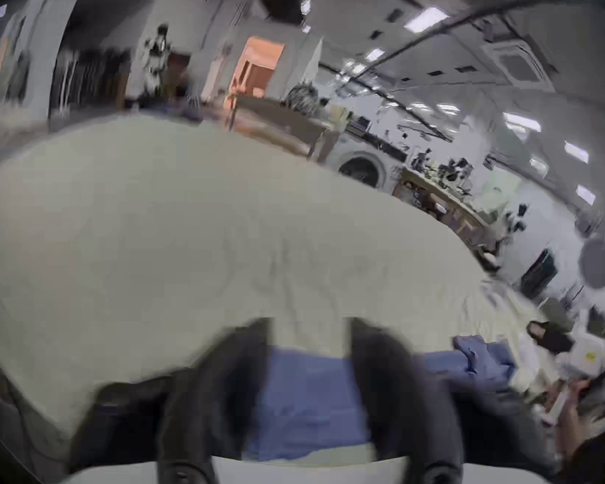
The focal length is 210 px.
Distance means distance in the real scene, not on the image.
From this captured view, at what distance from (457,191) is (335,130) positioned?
157.45 inches

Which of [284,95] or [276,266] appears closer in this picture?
[276,266]

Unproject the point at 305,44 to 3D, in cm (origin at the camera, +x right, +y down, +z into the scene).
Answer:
(5.0, -550.3, 415.7)

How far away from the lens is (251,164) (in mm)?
579

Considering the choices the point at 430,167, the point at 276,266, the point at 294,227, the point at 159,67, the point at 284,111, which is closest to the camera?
the point at 276,266

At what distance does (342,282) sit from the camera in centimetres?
36.9

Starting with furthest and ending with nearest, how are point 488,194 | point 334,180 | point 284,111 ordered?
point 488,194, point 284,111, point 334,180

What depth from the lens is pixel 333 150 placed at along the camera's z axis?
147.9 centimetres

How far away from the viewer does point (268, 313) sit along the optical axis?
0.857ft

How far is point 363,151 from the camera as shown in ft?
4.81

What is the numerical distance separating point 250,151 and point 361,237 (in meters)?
0.47

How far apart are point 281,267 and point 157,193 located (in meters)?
0.26

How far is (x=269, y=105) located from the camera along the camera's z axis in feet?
4.45

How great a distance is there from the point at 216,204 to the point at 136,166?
0.21 meters

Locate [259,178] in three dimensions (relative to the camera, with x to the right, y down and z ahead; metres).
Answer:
(-0.114, -0.165, 0.528)

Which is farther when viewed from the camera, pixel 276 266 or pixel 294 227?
pixel 294 227

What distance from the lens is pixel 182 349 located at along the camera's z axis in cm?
18.1

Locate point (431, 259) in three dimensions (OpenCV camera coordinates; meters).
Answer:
(0.453, 0.070, 0.651)

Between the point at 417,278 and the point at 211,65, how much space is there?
6.35 m

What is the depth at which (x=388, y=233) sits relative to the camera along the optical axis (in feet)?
2.10

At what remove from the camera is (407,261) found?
54.8cm

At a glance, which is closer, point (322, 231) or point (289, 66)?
point (322, 231)

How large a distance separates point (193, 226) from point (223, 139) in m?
0.49
